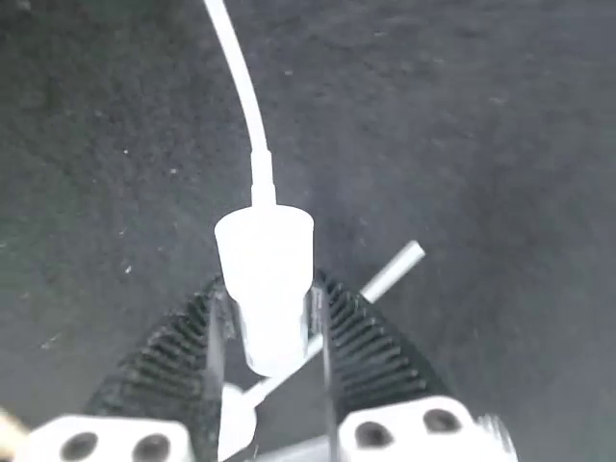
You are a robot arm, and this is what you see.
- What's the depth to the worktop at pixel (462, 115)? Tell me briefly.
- 5.6 inches.
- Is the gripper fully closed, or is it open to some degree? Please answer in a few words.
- Partly open, around an object
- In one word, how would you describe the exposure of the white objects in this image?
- Overexposed
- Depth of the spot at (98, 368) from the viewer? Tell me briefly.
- 6.6 inches, roughly.
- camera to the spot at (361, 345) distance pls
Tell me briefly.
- Estimated at 4.0 inches.
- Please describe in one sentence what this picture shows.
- Two black ribbed gripper fingers are positioned around a white object with a thin white stem or cable, above a dark surface on which another white item with a long handle-like part lies.
